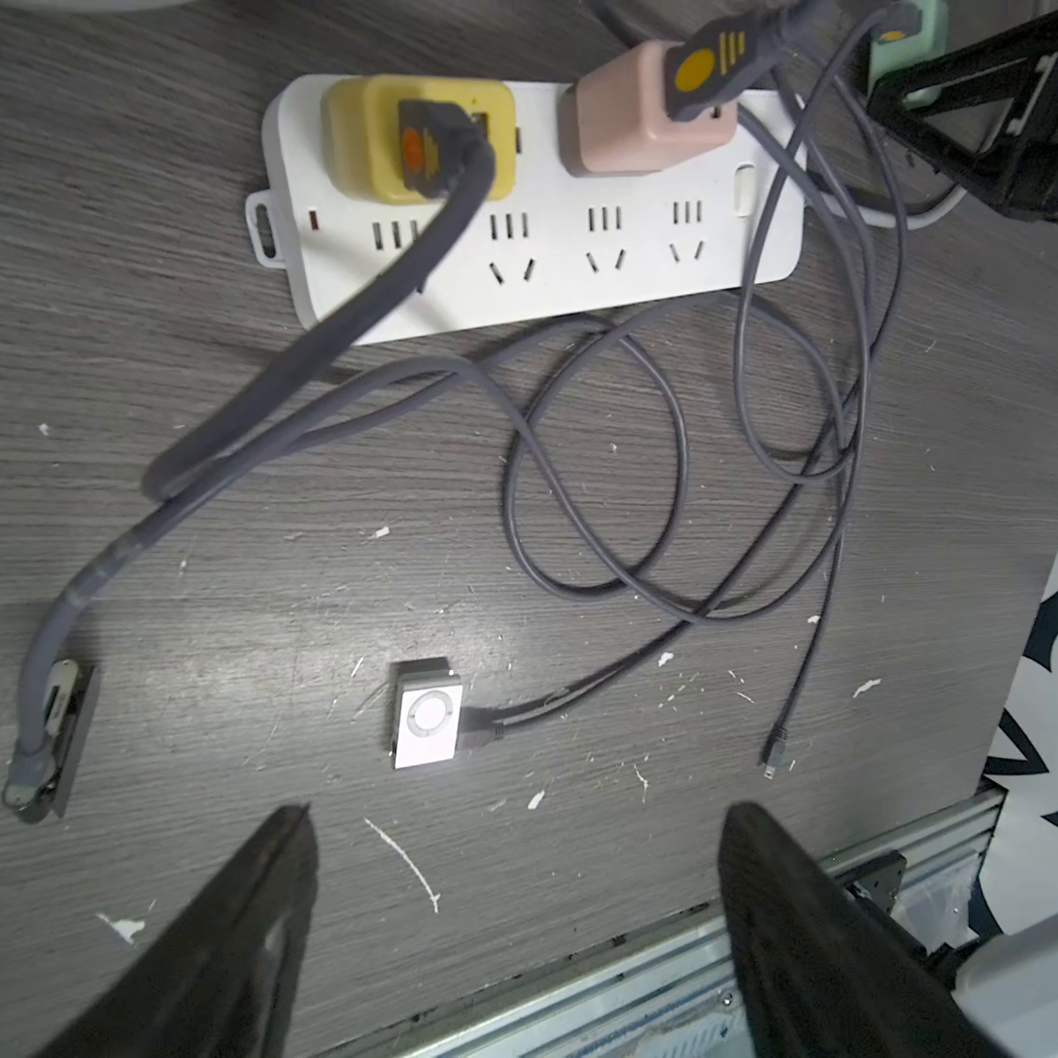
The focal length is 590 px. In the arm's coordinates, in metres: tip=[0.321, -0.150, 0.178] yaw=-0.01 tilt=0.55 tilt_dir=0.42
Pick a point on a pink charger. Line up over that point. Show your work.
Pink charger: pixel (625, 121)
Going straight down, the gripper lands at: (306, 553)
Gap right in the picture ≈ 0.092 m
Gap up in the picture ≈ 0.135 m
Picture right, in the arm's axes = (cos(yaw), sin(yaw)) = (cos(-0.01), sin(-0.01)) = (1.000, -0.010)
Picture up, in the arm's axes = (-sin(yaw), cos(yaw)) = (0.010, 1.000)
Move = gap right * picture right + gap up * picture up = 0.092 * (1.000, -0.010) + 0.135 * (0.010, 1.000) = (0.093, 0.134) m
Goal = tip + move = (0.321, -0.150) + (0.093, 0.134) = (0.414, -0.016) m
Length of the move = sqrt(0.093^2 + 0.134^2) = 0.163 m
Lined up before the move (within 0.02 m)? 0.163 >= 0.02, so no
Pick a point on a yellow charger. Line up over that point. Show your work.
Yellow charger: pixel (369, 138)
Going straight down, the gripper lands at: (306, 553)
Gap right in the picture ≈ 0.010 m
Gap up in the picture ≈ 0.117 m
Picture right, in the arm's axes = (cos(yaw), sin(yaw)) = (cos(-0.01), sin(-0.01)) = (1.000, -0.010)
Picture up, in the arm's axes = (-sin(yaw), cos(yaw)) = (0.010, 1.000)
Move = gap right * picture right + gap up * picture up = 0.010 * (1.000, -0.010) + 0.117 * (0.010, 1.000) = (0.011, 0.117) m
Goal = tip + move = (0.321, -0.150) + (0.011, 0.117) = (0.332, -0.033) m
Length of the move = sqrt(0.011^2 + 0.117^2) = 0.118 m
Lined up before the move (within 0.02 m)? 0.118 >= 0.02, so no
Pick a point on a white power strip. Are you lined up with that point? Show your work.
White power strip: pixel (559, 266)
Going straight down, the gripper lands at: (306, 553)
Gap right in the picture ≈ 0.093 m
Gap up in the picture ≈ 0.100 m
Picture right, in the arm's axes = (cos(yaw), sin(yaw)) = (cos(-0.01), sin(-0.01)) = (1.000, -0.010)
Picture up, in the arm's axes = (-sin(yaw), cos(yaw)) = (0.010, 1.000)
Move = gap right * picture right + gap up * picture up = 0.093 * (1.000, -0.010) + 0.100 * (0.010, 1.000) = (0.094, 0.099) m
Goal = tip + move = (0.321, -0.150) + (0.094, 0.099) = (0.415, -0.051) m
Length of the move = sqrt(0.094^2 + 0.099^2) = 0.137 m
Lined up (within 0.02 m)? 0.137 >= 0.02, so no
